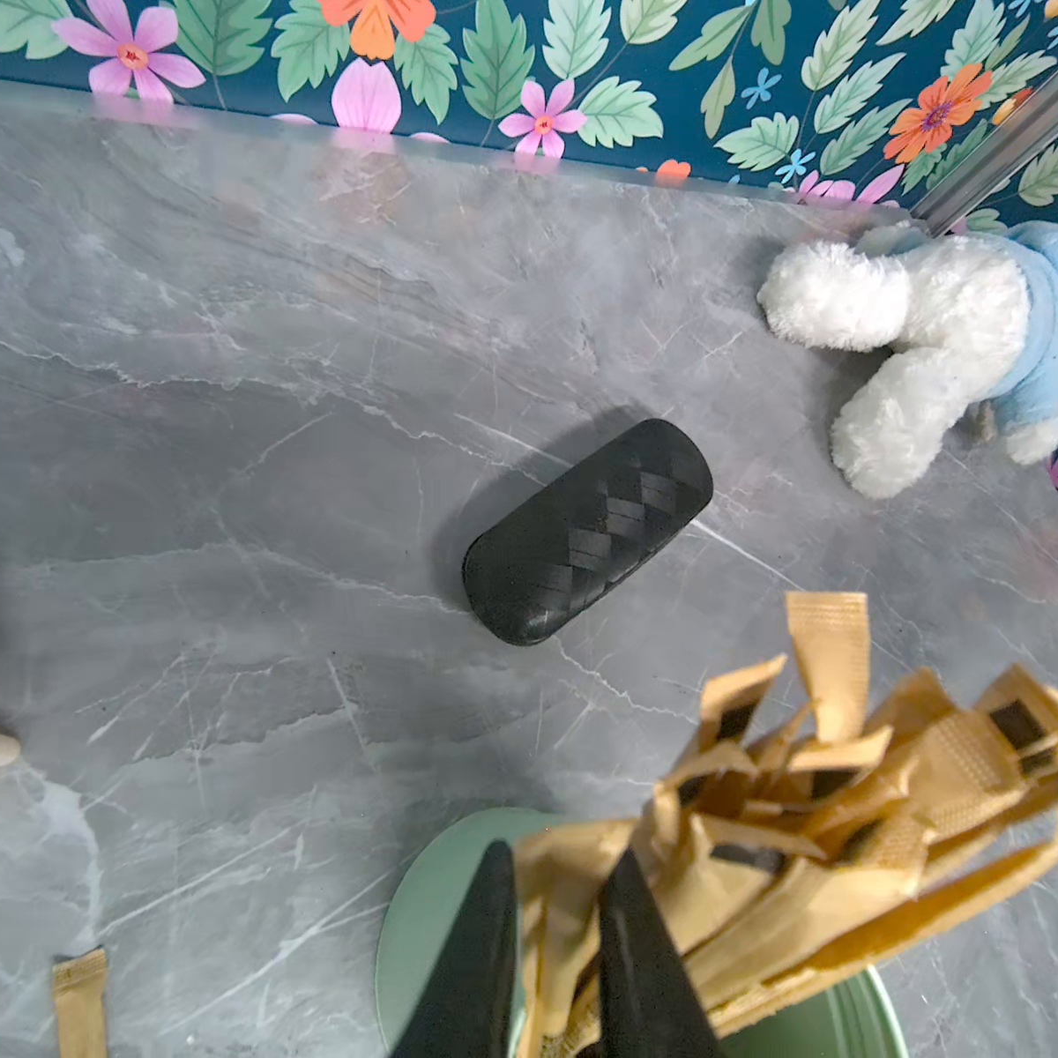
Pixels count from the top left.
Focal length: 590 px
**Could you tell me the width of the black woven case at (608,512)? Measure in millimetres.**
Roughly 58 millimetres.

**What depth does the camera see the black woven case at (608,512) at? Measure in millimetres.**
Roughly 300 millimetres.

